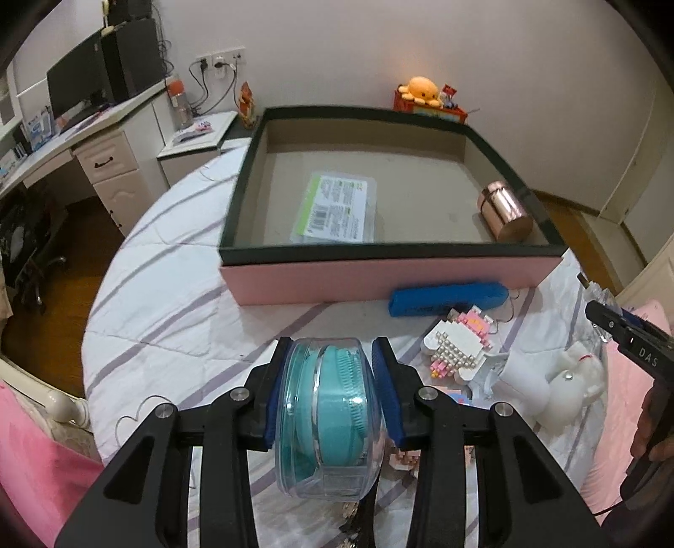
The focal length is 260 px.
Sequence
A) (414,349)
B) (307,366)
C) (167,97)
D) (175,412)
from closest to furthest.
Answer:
(175,412)
(307,366)
(414,349)
(167,97)

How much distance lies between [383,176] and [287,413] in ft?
0.854

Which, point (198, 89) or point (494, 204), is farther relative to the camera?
point (198, 89)

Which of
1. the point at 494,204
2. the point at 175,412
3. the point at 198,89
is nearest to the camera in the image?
the point at 175,412

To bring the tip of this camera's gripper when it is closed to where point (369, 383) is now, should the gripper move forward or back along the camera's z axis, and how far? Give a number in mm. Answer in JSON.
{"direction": "back", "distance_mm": 45}

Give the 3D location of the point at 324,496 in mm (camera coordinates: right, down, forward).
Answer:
(-3, 91, 79)

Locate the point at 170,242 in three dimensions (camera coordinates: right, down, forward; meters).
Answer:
(-0.150, -0.032, 0.210)

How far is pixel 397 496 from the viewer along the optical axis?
110 mm

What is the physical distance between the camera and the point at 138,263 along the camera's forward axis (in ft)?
0.639

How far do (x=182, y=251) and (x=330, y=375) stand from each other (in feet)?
0.611

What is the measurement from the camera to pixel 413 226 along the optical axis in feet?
0.747

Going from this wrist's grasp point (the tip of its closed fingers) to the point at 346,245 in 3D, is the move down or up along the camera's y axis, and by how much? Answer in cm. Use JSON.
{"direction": "up", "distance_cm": 5.2}

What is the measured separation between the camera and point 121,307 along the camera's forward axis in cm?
16.8

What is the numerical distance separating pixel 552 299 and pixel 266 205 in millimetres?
303

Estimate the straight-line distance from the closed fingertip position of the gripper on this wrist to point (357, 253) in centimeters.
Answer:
5.4

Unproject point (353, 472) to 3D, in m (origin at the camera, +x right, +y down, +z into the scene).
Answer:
(0.009, 0.073, 0.076)

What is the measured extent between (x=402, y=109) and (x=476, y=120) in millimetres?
551

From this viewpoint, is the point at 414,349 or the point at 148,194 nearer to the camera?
the point at 414,349

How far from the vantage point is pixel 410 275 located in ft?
0.543

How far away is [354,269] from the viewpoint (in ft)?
0.513

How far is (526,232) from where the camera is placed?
0.200 m

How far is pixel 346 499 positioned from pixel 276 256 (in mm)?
130

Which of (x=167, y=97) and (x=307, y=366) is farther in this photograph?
(x=167, y=97)

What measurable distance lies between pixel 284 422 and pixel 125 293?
19.4 cm

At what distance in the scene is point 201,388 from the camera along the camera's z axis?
142 mm

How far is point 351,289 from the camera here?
6.84 inches

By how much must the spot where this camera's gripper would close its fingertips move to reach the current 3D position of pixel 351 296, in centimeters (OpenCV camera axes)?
(1.5, -2.1, 5.0)
